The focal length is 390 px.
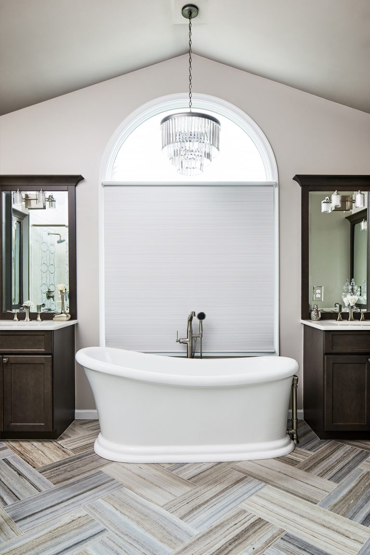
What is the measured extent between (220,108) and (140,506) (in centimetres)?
312

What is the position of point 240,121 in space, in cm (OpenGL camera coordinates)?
(49, 140, -349)

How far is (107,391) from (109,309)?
37.3 inches

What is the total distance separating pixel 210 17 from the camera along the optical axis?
109 inches

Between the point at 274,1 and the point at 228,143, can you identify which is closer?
the point at 274,1

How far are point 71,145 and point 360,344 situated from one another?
291 centimetres

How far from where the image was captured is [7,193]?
3479 millimetres

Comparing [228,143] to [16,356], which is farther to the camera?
[228,143]

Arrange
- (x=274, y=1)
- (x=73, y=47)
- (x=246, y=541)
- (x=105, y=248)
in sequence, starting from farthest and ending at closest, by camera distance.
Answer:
1. (x=105, y=248)
2. (x=73, y=47)
3. (x=274, y=1)
4. (x=246, y=541)

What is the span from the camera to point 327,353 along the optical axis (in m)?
2.94

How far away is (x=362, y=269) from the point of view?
136 inches

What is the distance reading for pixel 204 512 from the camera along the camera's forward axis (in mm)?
2008

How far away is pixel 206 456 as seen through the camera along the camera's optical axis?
2.59 meters

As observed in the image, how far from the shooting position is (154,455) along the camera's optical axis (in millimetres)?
2584

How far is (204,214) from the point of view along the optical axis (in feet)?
11.2

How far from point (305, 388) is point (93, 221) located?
2.36 m

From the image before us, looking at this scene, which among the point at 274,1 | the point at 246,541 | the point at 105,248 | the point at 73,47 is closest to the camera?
the point at 246,541

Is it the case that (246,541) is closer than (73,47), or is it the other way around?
(246,541)

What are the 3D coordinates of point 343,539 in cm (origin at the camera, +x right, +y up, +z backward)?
(73, -121, -179)

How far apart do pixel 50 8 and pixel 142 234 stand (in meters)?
1.69

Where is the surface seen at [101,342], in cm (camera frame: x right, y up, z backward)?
(-74, -57, -346)

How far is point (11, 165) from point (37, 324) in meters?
1.46

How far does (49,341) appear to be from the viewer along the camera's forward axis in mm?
2941
